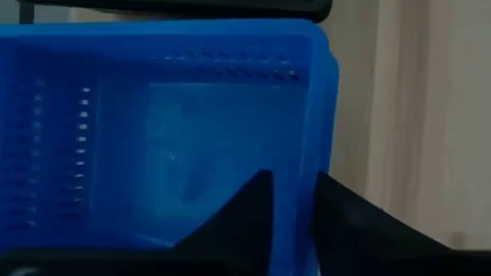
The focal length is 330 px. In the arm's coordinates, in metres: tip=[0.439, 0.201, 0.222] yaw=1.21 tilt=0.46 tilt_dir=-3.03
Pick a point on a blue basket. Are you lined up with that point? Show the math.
Blue basket: pixel (133, 115)
Where the gripper would land: (327, 162)
Gap right in the image ≈ -0.093 m
Gap up in the image ≈ 0.031 m
Image right, in the arm's axes = (cos(yaw), sin(yaw)) = (cos(1.21), sin(1.21)) = (0.353, 0.936)
Image up, in the arm's axes = (-sin(yaw), cos(yaw)) = (-0.936, 0.353)
Move = gap right · image right + gap up · image up = -0.093 · (0.353, 0.936) + 0.031 · (-0.936, 0.353) = (-0.062, -0.076) m
New position = tip + move = (0.439, 0.201) + (-0.062, -0.076) = (0.377, 0.125) m
Length of the move = √((-0.062)² + (-0.076)²) = 0.098 m
Lined up (within 0.02 m)? 0.098 ≥ 0.02, so no
